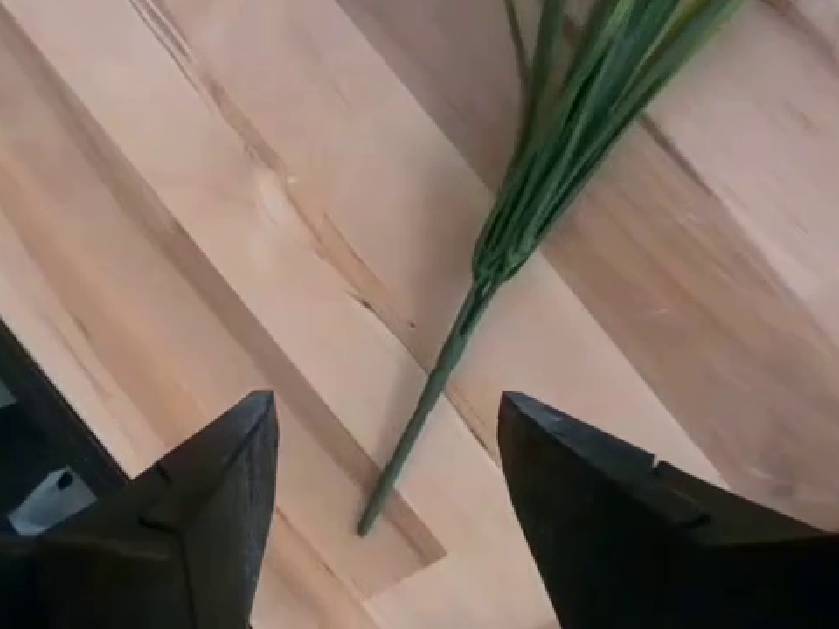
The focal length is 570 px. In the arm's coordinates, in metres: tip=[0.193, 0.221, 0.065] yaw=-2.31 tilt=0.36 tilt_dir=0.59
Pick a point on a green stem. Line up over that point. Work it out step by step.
Green stem: pixel (481, 290)
Spot straight below the gripper: (458, 316)
Error right in the picture ≈ 0.007 m
Error up in the picture ≈ 0.009 m
Picture right, in the arm's axes = (cos(yaw), sin(yaw)) = (cos(-2.31), sin(-2.31)) = (-0.674, -0.739)
Picture up, in the arm's axes = (-sin(yaw), cos(yaw)) = (0.739, -0.674)
Move = error right · picture right + error up · picture up = 0.007 · (-0.674, -0.739) + 0.009 · (0.739, -0.674) = (0.002, -0.011) m
Goal = tip + move = (0.193, 0.221) + (0.002, -0.011) = (0.195, 0.210) m
Distance to move = √(0.002² + (-0.011)²) = 0.011 m
Lined up already (within 0.02 m)? 0.011 < 0.02, so yes
